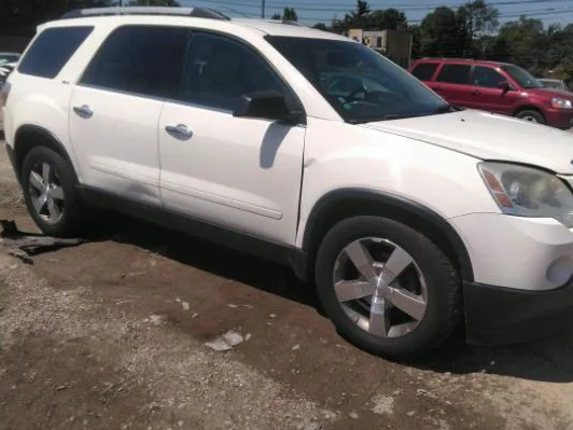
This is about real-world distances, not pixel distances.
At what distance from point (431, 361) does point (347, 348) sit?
47 cm

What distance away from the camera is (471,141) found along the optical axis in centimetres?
309

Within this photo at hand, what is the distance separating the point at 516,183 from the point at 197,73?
85.7 inches

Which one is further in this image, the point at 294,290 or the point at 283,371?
the point at 294,290

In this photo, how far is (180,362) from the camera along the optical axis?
130 inches

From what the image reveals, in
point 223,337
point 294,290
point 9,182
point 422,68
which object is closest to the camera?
point 223,337

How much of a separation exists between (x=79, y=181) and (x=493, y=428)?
347 centimetres

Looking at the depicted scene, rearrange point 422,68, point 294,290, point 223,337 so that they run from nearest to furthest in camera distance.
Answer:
point 223,337, point 294,290, point 422,68

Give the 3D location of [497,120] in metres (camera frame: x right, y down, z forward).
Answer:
(1.36, -0.61, 3.89)

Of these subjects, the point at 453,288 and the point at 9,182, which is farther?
the point at 9,182

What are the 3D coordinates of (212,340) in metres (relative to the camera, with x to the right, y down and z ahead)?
(-0.43, 0.73, 3.56)

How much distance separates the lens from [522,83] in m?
14.4

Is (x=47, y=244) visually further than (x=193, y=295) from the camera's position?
Yes

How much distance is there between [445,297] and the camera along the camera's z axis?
298cm

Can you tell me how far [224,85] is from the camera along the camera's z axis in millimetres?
3880

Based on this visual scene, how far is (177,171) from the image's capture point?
4001 mm

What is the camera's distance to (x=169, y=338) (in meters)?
3.55

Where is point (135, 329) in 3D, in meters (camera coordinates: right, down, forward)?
(-0.90, 0.68, 3.66)

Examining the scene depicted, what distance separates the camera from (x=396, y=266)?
311 centimetres

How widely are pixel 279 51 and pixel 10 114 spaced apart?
278 cm

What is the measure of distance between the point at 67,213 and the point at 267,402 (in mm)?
2766

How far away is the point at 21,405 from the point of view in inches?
114

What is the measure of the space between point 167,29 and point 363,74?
1399 mm
